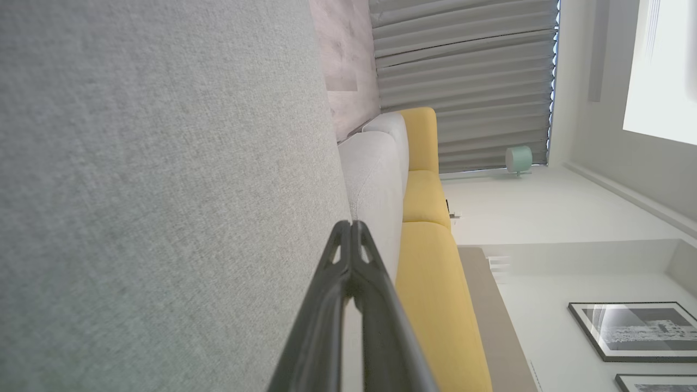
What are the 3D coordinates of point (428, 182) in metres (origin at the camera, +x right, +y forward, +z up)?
(0.731, 2.409, 0.227)

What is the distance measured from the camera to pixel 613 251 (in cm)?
173.9

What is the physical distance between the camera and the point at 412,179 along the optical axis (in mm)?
2550

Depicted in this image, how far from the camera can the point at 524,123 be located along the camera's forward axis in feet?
10.581

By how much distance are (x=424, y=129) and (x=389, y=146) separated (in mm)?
1566

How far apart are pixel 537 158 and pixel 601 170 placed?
764 mm

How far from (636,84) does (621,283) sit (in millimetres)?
1762

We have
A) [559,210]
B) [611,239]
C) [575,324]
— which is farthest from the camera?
[559,210]

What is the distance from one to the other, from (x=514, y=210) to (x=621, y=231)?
0.726 metres

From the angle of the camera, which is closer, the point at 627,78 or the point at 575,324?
the point at 575,324

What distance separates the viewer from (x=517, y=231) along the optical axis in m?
2.021

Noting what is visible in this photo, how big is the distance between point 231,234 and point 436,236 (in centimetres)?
153.2

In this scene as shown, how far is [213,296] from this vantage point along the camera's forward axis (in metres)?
0.138

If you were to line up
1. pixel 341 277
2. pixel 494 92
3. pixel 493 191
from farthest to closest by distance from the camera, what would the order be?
pixel 494 92 > pixel 493 191 > pixel 341 277

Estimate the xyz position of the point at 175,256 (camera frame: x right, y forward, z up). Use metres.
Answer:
(-0.078, 0.119, -0.022)

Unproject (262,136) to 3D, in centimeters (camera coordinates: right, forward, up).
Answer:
(-6.0, 18.7, 5.0)

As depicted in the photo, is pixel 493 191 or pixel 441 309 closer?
pixel 441 309

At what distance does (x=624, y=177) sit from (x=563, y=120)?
103.9 centimetres

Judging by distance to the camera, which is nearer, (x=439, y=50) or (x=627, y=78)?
(x=627, y=78)

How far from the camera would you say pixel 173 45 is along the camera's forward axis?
124mm

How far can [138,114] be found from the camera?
107 mm

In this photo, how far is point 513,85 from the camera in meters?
3.083

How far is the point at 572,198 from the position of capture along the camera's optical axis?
2.393 meters
